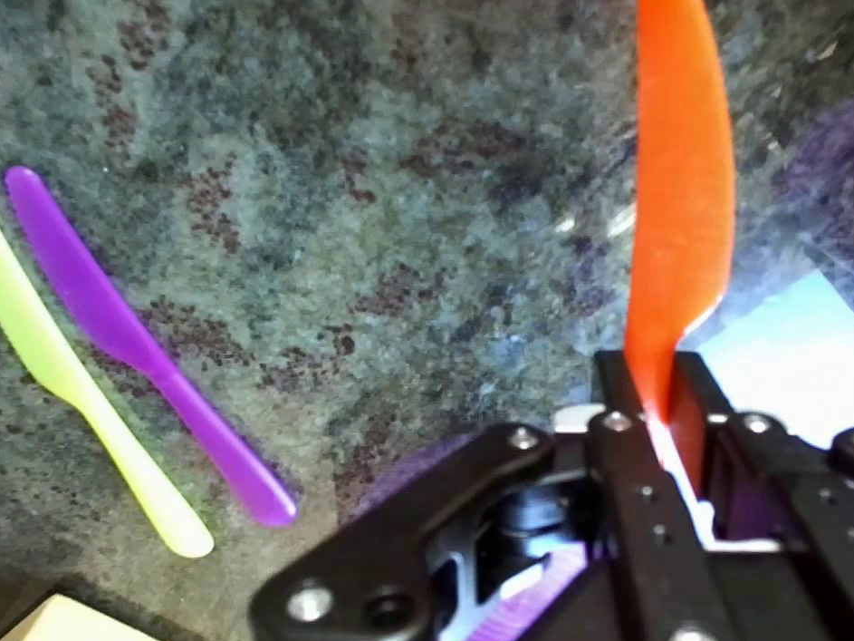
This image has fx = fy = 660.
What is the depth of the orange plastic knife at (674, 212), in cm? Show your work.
True span ≈ 2.3 cm
Endpoints: (634, 211), (734, 214)
Span in pixels = √((734 − 634)² + (214 − 211)²) = 100 px
Depth = focal length × true span / span in pixels = 660 × 2.3 / 100 = 15.2 cm
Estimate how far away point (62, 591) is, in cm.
33.9
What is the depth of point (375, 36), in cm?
19.6
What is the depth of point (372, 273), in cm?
23.9
